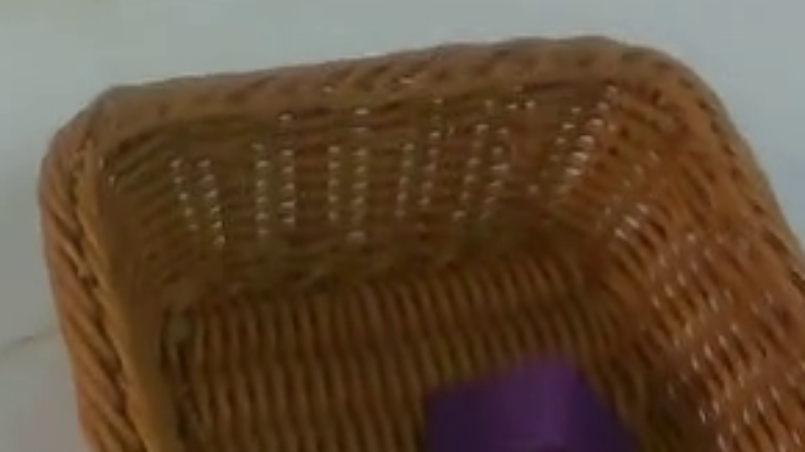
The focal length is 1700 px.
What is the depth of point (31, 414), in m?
0.481
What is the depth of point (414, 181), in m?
0.506
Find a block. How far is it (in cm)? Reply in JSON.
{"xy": [523, 433], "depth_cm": 46.3}
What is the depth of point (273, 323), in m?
0.499
